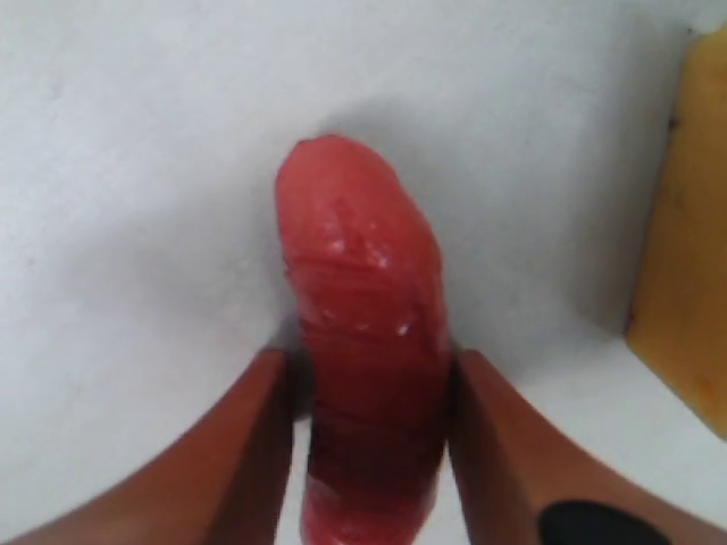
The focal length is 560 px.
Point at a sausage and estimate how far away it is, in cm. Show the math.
Pixel: (357, 284)
Edges: (304, 345), (448, 333)
Size in the image = √((448 - 304)² + (345 - 333)²) = 144 px
True size ≈ 2.6 cm
Depth = focal length × true size / size in the image = 560 × 2.6 / 144 = 10.1 cm
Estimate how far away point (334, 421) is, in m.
0.10
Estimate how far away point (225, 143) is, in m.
0.10
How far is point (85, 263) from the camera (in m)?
0.10
